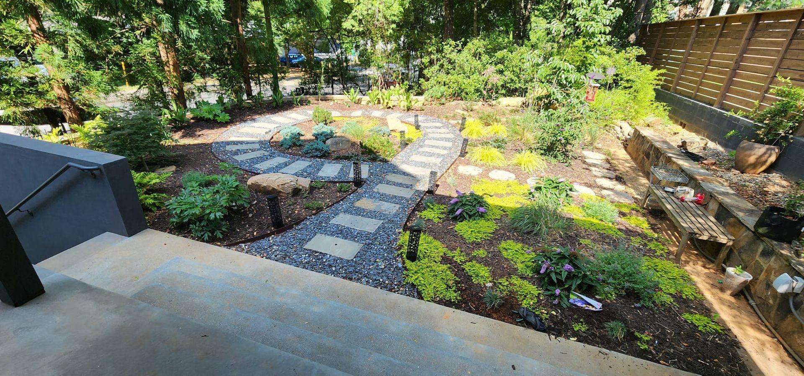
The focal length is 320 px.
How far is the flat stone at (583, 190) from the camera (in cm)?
481.2
